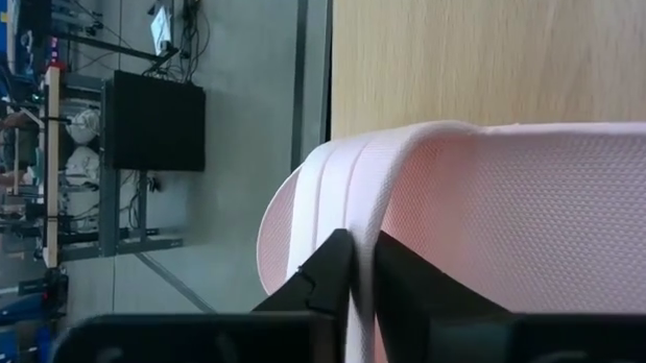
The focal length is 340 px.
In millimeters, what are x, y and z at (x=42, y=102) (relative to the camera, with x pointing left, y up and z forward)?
(1801, 505, 2183)

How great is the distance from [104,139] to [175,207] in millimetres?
838

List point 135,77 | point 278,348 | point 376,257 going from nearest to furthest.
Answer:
point 278,348
point 376,257
point 135,77

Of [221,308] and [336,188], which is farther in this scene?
[221,308]

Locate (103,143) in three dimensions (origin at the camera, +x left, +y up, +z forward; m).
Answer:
(1.291, 0.224, 2.001)

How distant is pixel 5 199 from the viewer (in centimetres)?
205.1

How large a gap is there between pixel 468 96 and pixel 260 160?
1.82m

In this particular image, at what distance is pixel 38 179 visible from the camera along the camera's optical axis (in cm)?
224.3

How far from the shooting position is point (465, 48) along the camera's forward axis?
14.2 cm

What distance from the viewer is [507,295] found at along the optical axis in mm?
122

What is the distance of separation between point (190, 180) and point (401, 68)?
256.9 cm

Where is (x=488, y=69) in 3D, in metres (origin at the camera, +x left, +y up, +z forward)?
(-0.067, 0.045, 0.135)

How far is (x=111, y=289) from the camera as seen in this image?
12.952ft

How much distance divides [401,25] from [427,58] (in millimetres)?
25

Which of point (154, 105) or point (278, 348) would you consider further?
point (154, 105)

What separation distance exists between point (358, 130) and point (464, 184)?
0.248 ft

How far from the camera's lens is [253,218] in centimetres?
195.1

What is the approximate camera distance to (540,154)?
4.28 inches

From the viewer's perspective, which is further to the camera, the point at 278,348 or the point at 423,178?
the point at 423,178

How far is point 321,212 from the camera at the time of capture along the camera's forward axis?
12.3 centimetres

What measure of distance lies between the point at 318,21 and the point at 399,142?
166.0cm

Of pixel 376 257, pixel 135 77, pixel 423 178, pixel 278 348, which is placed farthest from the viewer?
pixel 135 77

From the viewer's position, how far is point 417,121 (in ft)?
0.52
